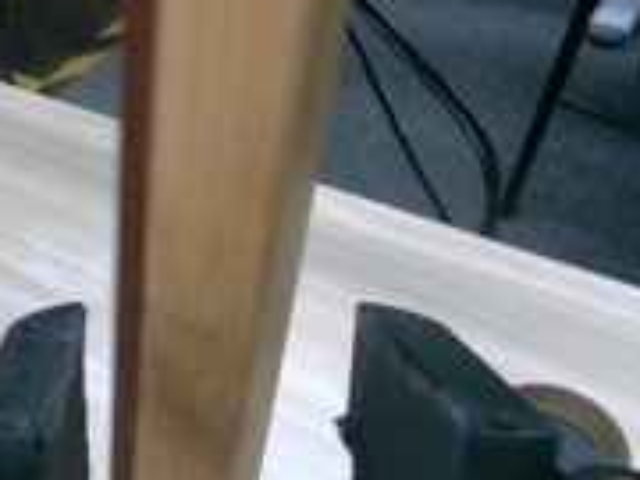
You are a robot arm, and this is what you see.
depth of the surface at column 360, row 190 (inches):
51
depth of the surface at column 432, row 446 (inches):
3
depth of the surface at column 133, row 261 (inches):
4
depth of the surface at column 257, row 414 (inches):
5
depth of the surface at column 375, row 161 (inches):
53
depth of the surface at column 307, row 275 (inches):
13
